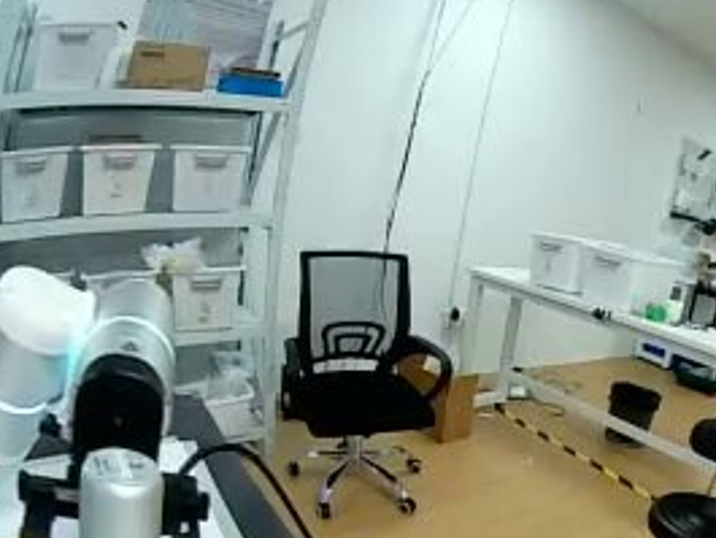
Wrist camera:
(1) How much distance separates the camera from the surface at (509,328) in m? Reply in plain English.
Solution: 2.84 metres from the camera.
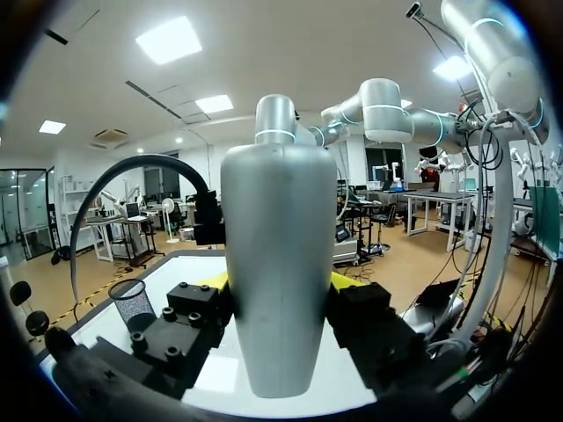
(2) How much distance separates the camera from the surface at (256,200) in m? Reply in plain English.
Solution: 0.07 metres from the camera.
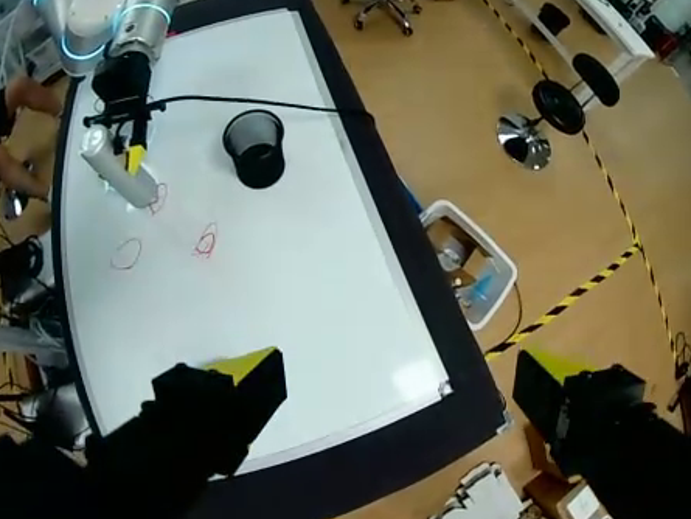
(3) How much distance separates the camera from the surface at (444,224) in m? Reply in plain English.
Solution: 1.07 metres from the camera.
